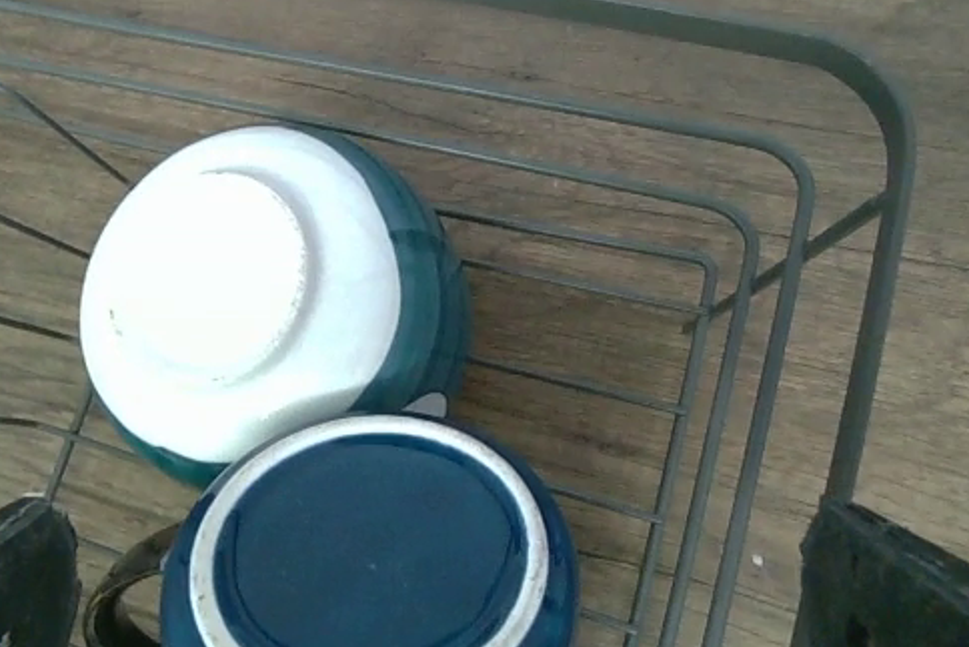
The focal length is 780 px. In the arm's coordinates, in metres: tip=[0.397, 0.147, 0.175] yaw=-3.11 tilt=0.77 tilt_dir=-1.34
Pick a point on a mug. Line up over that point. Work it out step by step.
Mug: at (371, 581)
Going straight down, the gripper lands at: (495, 538)
Offset right in the image ≈ -0.022 m
Offset up in the image ≈ -0.008 m
Image right, in the arm's axes = (cos(yaw), sin(yaw)) = (cos(-3.11), sin(-3.11)) = (-1.000, -0.032)
Image up, in the arm's axes = (-sin(yaw), cos(yaw)) = (0.032, -1.000)
Move = offset right × image right + offset up × image up = -0.022 × (-1.000, -0.032) + (-0.008) × (0.032, -1.000) = (0.022, 0.009) m
Target = tip + move = (0.397, 0.147) + (0.022, 0.009) = (0.419, 0.156) m
Length of the move = √(0.022² + 0.009²) = 0.024 m
Lined up already (within 0.02 m)? 0.024 ≥ 0.02, so no
